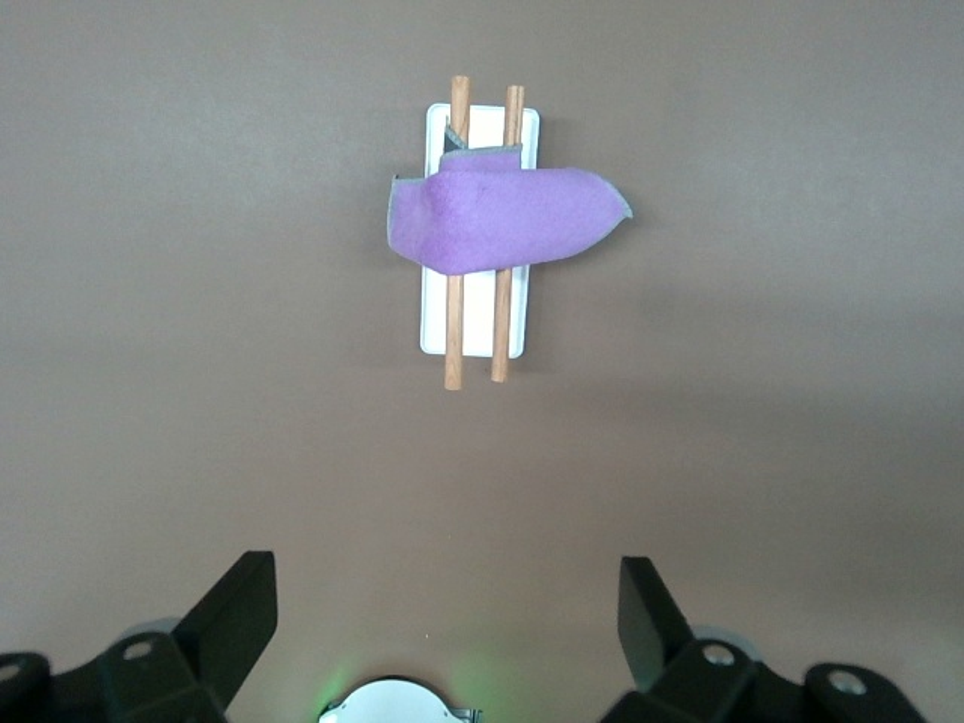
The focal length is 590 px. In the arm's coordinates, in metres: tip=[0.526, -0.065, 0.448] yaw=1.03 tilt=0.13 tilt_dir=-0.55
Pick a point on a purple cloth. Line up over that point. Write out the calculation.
Purple cloth: pixel (484, 214)
Spot straight below the gripper: (476, 337)
Error right in the picture ~ 0.010 m
Error up in the picture ~ 0.113 m
Picture right, in the arm's axes = (cos(yaw), sin(yaw)) = (cos(1.03), sin(1.03)) = (0.515, 0.857)
Picture up, in the arm's axes = (-sin(yaw), cos(yaw)) = (-0.857, 0.515)
Move = error right * picture right + error up * picture up = 0.010 * (0.515, 0.857) + 0.113 * (-0.857, 0.515) = (-0.092, 0.067) m
Goal = tip + move = (0.526, -0.065) + (-0.092, 0.067) = (0.434, 0.002) m
Length of the move = sqrt((-0.092)**2 + 0.067**2) = 0.114 m
Lined up already (within 0.02 m)? 0.114 >= 0.02, so no
